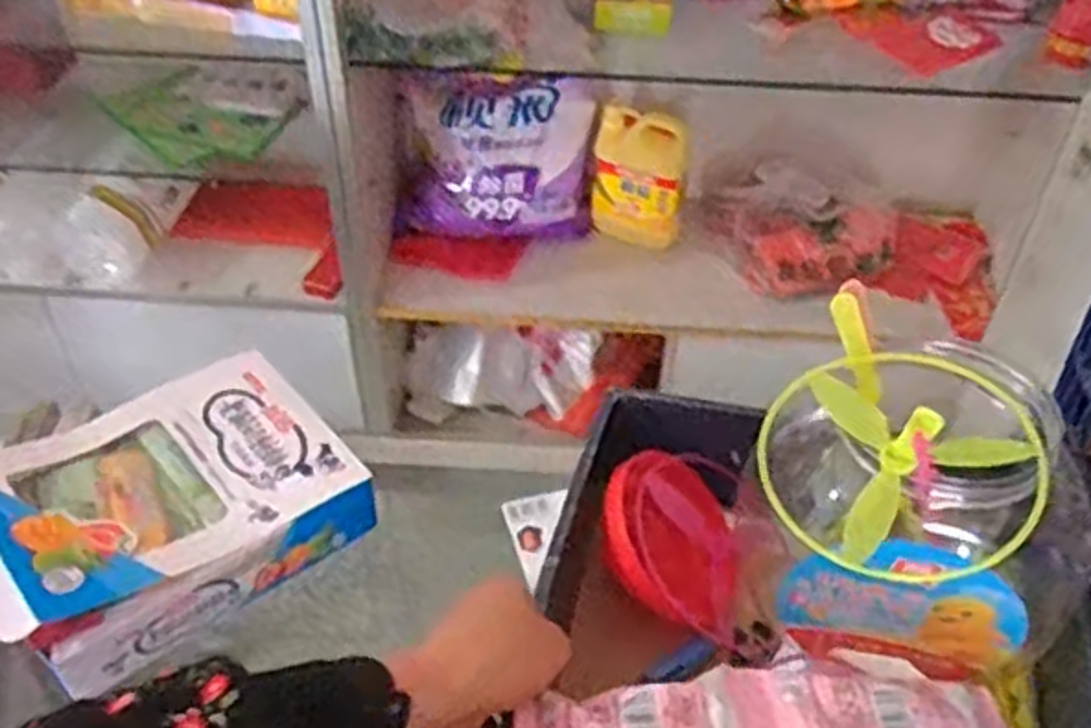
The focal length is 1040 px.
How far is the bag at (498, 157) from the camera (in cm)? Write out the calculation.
Edge pixels: (403, 157), (590, 155)
Physical span ≈ 29.2 cm
Span in the image = √((590 − 403)² + (157 − 155)²) = 187 px
Depth = focal length × physical span ÷ span in the image = 1040 × 29.2 ÷ 187 = 162.4 cm
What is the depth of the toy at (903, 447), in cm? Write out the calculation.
Edge pixels: (786, 386), (1020, 549)
Physical span ≈ 13.8 cm
Span in the image = √((1020 − 786)² + (549 − 386)²) = 285 px
Depth = focal length × physical span ÷ span in the image = 1040 × 13.8 ÷ 285 = 50.4 cm
